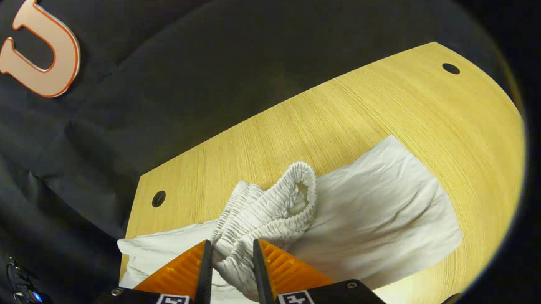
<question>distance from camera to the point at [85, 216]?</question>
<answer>0.539 m.</answer>
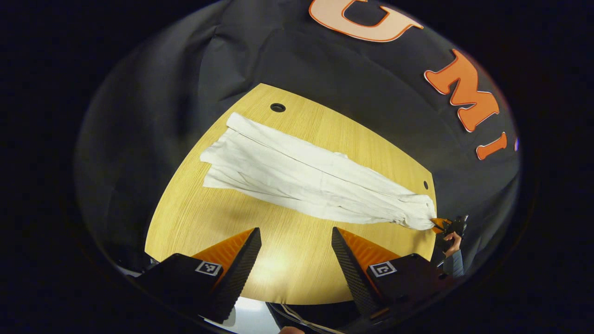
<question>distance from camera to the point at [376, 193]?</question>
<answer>0.437 m.</answer>
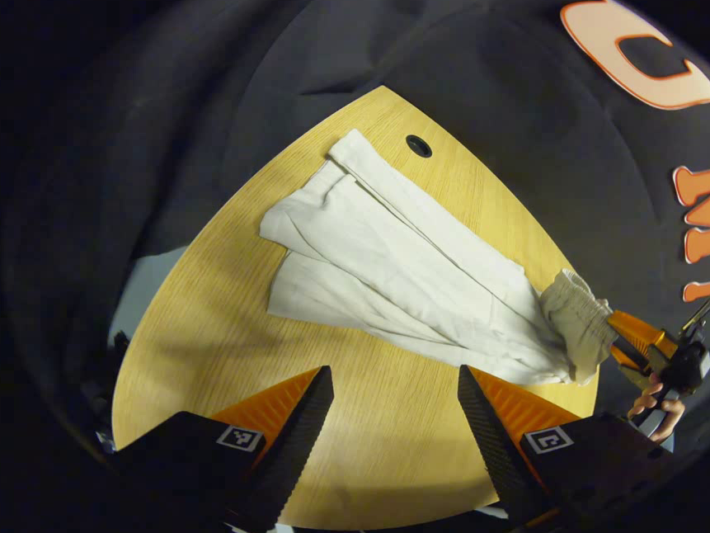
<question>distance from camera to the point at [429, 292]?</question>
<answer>0.292 m.</answer>
